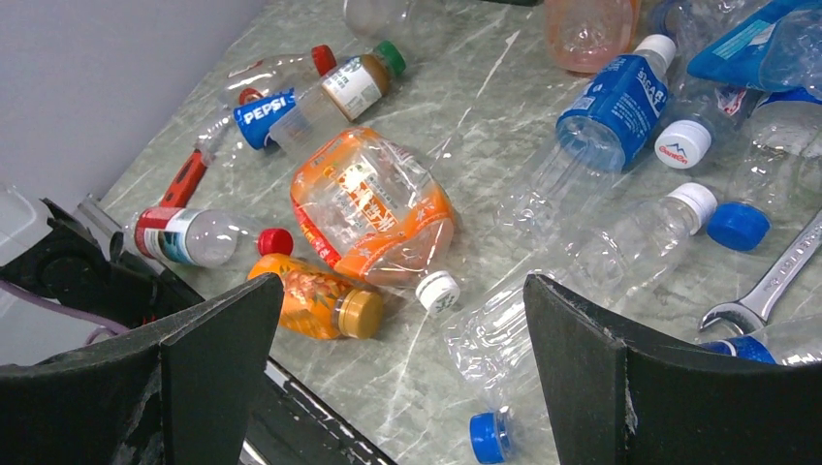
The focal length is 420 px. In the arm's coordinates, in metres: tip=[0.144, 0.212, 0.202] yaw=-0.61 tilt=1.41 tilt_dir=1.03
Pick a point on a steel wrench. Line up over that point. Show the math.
Steel wrench: pixel (745, 312)
Spot straight below the gripper: (509, 374)
Gap right in the picture ≈ 0.151 m
Gap up in the picture ≈ 0.030 m
Picture right, in the arm's axes = (cos(yaw), sin(yaw)) = (cos(-0.61), sin(-0.61)) = (0.820, -0.573)
Picture up, in the arm's axes = (-sin(yaw), cos(yaw)) = (0.573, 0.820)
Move = gap right × picture right + gap up × picture up = 0.151 × (0.820, -0.573) + 0.030 × (0.573, 0.820) = (0.141, -0.062) m
Goal = tip + move = (0.144, 0.212) + (0.141, -0.062) = (0.285, 0.150) m
Distance to move = √(0.141² + (-0.062)²) = 0.154 m
Lined up to begin with (within 0.02 m)? 0.154 ≥ 0.02, so no
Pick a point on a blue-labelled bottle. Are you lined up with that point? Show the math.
Blue-labelled bottle: pixel (569, 173)
Spot straight below the gripper: (509, 374)
Gap right in the picture ≈ 0.065 m
Gap up in the picture ≈ 0.166 m
Picture right, in the arm's axes = (cos(yaw), sin(yaw)) = (cos(-0.61), sin(-0.61)) = (0.820, -0.573)
Picture up, in the arm's axes = (-sin(yaw), cos(yaw)) = (0.573, 0.820)
Move = gap right × picture right + gap up × picture up = 0.065 × (0.820, -0.573) + 0.166 × (0.573, 0.820) = (0.148, 0.099) m
Goal = tip + move = (0.144, 0.212) + (0.148, 0.099) = (0.292, 0.311) m
Distance to move = √(0.148² + 0.099²) = 0.178 m
Lined up (within 0.02 m)? 0.178 ≥ 0.02, so no
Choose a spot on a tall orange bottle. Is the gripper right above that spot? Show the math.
Tall orange bottle: pixel (589, 24)
Spot straight below the gripper: (509, 374)
Gap right in the picture ≈ 0.105 m
Gap up in the picture ≈ 0.265 m
Picture right, in the arm's axes = (cos(yaw), sin(yaw)) = (cos(-0.61), sin(-0.61)) = (0.820, -0.573)
Picture up, in the arm's axes = (-sin(yaw), cos(yaw)) = (0.573, 0.820)
Move = gap right × picture right + gap up × picture up = 0.105 × (0.820, -0.573) + 0.265 × (0.573, 0.820) = (0.238, 0.157) m
Goal = tip + move = (0.144, 0.212) + (0.238, 0.157) = (0.382, 0.369) m
Distance to move = √(0.238² + 0.157²) = 0.285 m
Lined up (within 0.02 m)? 0.285 ≥ 0.02, so no
